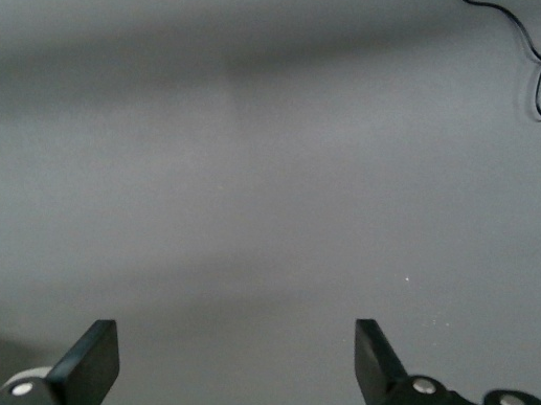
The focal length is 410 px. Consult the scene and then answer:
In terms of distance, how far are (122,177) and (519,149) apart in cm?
53.8

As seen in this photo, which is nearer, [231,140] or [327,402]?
[231,140]

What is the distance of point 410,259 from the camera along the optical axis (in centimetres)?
56.4

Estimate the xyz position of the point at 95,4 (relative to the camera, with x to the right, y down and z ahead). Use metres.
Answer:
(-0.240, -0.271, 0.534)

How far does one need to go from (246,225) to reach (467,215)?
0.299 m

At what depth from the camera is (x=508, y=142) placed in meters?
0.536

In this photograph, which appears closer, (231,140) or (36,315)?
(231,140)

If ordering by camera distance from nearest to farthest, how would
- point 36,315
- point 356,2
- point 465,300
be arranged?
point 356,2, point 465,300, point 36,315

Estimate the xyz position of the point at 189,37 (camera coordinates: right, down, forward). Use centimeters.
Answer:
(-10.9, -22.3, 53.5)

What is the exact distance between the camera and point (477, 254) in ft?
1.833

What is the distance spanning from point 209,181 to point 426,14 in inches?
14.12

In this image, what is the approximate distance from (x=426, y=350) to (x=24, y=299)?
59.7cm

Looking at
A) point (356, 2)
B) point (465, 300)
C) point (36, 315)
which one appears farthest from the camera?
point (36, 315)

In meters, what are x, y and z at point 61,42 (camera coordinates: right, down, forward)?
(-0.292, -0.224, 0.544)

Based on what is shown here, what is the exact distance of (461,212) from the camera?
55.2 centimetres

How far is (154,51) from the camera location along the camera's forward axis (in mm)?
541

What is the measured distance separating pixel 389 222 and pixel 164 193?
314 mm

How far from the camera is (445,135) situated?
539 millimetres

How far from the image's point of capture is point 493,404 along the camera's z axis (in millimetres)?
99

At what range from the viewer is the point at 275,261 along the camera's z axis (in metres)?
0.574

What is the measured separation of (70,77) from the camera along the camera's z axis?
55.1 cm

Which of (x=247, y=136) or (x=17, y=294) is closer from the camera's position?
(x=247, y=136)

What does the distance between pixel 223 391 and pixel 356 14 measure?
0.564m
